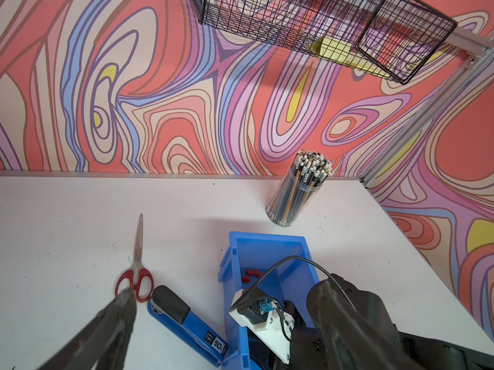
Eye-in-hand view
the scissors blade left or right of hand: left
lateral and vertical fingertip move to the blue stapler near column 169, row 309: left 8.6 cm; down 21.9 cm
